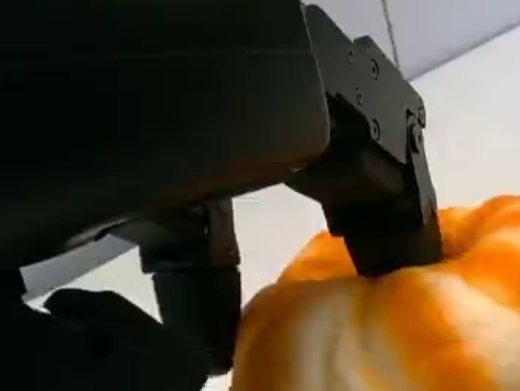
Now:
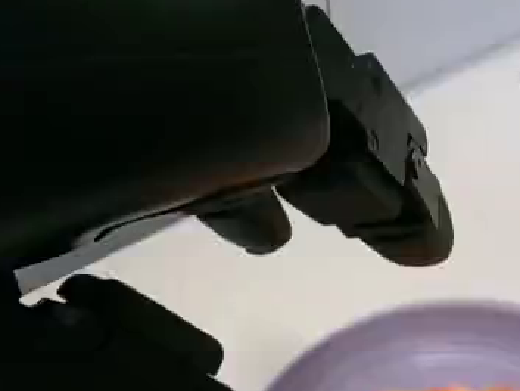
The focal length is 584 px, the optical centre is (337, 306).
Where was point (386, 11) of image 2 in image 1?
out of view
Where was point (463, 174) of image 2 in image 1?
out of view
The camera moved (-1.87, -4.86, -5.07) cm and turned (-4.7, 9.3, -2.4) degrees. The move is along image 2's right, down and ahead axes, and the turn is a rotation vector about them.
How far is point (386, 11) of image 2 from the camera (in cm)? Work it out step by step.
Same point in image 1: out of view, so can't triangulate
Estimated depth: about 45.5 cm
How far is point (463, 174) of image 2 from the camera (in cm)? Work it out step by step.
Same point in image 1: out of view, so can't triangulate
Estimated depth: about 39.9 cm
